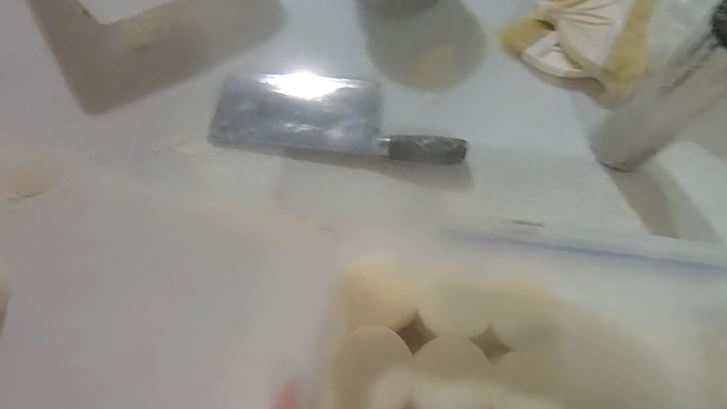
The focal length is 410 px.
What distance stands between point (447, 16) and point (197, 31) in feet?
1.181

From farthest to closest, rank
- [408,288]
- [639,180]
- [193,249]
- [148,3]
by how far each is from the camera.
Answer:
[148,3]
[639,180]
[193,249]
[408,288]

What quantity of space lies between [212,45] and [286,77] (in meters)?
0.150

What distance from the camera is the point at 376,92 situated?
52.7 cm

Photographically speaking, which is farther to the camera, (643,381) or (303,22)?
(303,22)

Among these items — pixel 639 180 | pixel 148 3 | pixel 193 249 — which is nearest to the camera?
pixel 193 249

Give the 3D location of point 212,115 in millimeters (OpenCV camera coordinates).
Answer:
(-188, -111, 515)

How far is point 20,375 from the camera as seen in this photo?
0.401m

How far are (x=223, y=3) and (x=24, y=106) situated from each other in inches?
13.45

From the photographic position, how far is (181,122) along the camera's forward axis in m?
0.518

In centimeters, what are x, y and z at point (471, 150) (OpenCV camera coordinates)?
(13.3, -6.7, 51.1)

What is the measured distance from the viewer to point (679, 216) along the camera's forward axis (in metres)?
0.478

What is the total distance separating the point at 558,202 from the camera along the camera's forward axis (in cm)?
47.8

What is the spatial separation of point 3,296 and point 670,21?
2.599 ft

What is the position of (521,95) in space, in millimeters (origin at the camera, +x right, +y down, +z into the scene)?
(204, -141, 535)

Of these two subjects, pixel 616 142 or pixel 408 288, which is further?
pixel 616 142

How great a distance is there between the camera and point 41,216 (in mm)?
447

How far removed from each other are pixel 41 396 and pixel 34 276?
0.117m

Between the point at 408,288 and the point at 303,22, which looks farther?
the point at 303,22

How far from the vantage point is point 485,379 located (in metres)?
0.346

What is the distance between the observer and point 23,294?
1.360ft

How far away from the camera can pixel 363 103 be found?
52.1 cm

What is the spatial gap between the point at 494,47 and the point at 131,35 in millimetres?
495
